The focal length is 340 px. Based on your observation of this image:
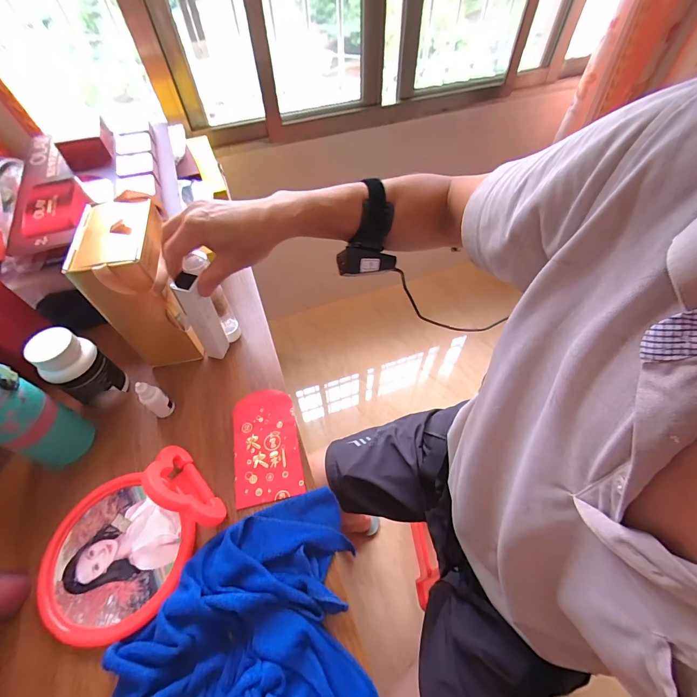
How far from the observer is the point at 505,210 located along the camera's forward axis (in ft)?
0.954

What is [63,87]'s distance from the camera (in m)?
1.122

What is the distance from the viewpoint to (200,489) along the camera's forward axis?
0.388 metres

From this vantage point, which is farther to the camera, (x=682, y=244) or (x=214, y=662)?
(x=214, y=662)

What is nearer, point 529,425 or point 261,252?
point 529,425

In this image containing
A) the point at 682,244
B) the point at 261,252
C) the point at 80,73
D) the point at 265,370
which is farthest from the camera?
the point at 80,73

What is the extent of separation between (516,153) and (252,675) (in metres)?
1.755

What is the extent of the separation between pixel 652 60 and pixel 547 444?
1.317 metres

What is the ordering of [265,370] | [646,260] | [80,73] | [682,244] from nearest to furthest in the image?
[682,244] → [646,260] → [265,370] → [80,73]

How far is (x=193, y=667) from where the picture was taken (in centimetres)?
29.9

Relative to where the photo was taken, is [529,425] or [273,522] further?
[273,522]

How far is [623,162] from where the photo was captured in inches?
7.86

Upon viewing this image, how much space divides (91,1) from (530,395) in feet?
4.772

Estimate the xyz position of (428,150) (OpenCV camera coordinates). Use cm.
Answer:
(30.1, -74.8, 128.3)

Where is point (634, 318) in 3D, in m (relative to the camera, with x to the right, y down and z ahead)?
(0.167, -0.017, 0.197)

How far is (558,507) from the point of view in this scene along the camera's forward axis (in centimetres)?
25.9

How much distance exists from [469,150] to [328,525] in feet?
4.783

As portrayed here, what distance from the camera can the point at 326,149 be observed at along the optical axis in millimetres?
1065

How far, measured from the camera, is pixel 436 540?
544 millimetres

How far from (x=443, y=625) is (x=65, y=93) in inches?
70.20

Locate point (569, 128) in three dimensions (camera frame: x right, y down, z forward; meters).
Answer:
(0.708, -0.706, 1.086)

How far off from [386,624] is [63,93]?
1.904 meters

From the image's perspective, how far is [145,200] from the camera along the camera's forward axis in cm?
41.2
